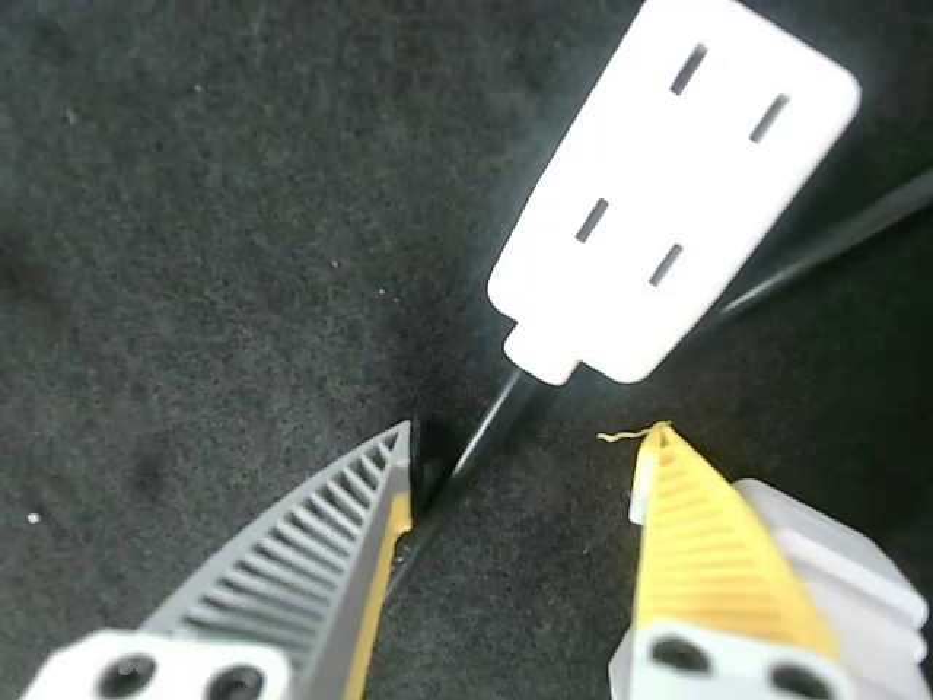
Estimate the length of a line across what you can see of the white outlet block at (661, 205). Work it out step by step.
Actual size ≈ 3.0 cm
Endpoints: (560, 143), (747, 258)
Size in the image = √((747 - 560)² + (258 - 143)²) = 220 px
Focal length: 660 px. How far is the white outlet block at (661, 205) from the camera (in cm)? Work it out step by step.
Distance from the camera = focal length · actual size / size in the image = 660 · 3.0 / 220 = 9.0 cm
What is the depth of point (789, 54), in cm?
8.4
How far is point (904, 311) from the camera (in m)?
0.11
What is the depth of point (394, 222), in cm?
11.4
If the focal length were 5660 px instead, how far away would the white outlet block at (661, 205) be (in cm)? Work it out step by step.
Distance from the camera = focal length · actual size / size in the image = 5660 · 3.0 / 220 = 77.2 cm
